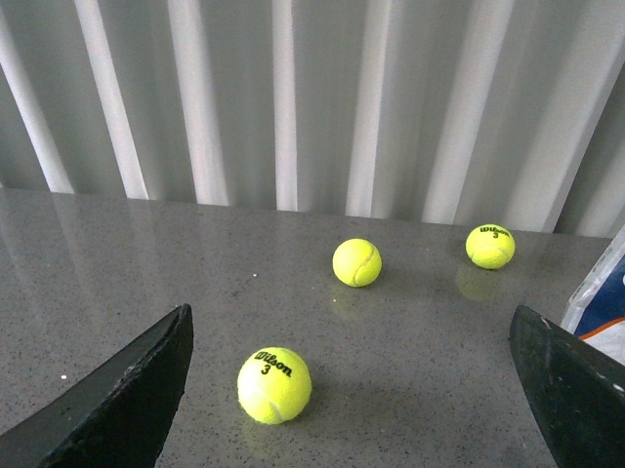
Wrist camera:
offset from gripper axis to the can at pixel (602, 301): Right: 24.2 centimeters, down: 14.4 centimeters
